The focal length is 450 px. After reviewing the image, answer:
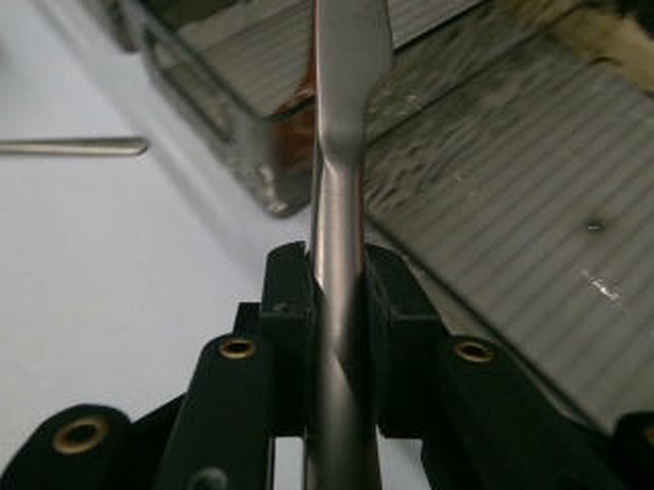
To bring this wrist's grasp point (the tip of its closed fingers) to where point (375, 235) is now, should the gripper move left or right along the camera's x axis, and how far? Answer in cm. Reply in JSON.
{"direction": "right", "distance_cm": 2.7}

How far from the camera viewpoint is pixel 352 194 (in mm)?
104

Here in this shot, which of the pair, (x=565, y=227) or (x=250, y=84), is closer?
(x=565, y=227)

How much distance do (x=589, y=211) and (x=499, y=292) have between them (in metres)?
0.07

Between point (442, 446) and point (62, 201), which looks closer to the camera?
point (442, 446)

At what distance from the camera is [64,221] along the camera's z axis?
0.24 m

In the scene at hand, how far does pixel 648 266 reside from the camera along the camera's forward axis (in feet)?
0.78

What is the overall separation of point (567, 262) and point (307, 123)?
0.15 metres

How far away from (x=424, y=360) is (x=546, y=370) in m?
0.16

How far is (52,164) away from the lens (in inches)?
10.08

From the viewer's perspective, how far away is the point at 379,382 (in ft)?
0.26

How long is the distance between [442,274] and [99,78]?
0.26m

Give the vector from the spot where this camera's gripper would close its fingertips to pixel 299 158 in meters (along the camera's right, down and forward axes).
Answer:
(-0.011, -0.047, 0.094)

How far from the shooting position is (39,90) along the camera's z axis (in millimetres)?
286

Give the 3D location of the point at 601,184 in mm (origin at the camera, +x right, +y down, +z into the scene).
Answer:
(153, -34, 262)

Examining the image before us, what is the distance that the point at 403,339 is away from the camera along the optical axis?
7.4 centimetres

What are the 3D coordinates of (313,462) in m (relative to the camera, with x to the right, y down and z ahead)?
(-0.002, 0.039, 0.079)

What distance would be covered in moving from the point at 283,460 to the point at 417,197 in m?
0.15

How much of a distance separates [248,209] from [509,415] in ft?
0.66

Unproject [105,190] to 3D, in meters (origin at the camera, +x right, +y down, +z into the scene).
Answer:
(-0.129, -0.032, 0.247)

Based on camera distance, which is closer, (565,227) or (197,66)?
(197,66)

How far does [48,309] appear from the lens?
21.2 cm

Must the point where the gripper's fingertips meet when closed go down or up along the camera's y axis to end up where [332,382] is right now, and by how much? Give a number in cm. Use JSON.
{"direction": "down", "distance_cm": 1.9}

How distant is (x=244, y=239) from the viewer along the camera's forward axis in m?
0.23

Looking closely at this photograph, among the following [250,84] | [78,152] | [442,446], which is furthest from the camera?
[250,84]

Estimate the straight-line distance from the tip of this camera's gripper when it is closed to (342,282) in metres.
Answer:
0.02

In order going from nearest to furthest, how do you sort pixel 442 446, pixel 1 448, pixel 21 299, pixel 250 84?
pixel 442 446
pixel 1 448
pixel 21 299
pixel 250 84
